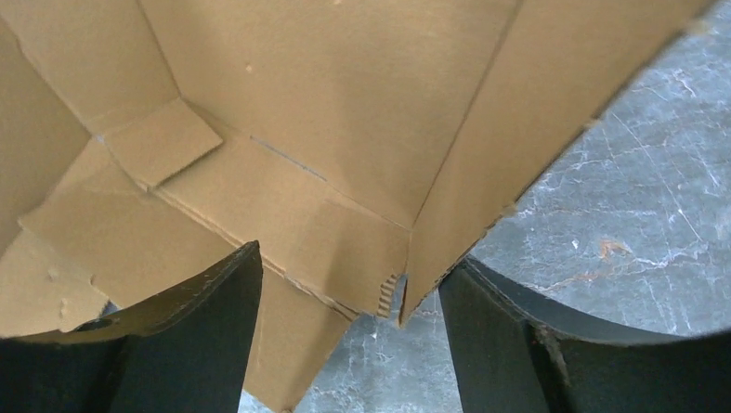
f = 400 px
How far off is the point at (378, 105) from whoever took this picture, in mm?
around 157mm
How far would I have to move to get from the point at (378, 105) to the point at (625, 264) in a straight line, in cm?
around 18.8cm
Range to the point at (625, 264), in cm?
around 24.3cm
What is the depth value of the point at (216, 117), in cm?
around 24.2cm
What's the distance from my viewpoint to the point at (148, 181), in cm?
around 21.4cm
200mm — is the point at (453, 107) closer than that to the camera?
yes
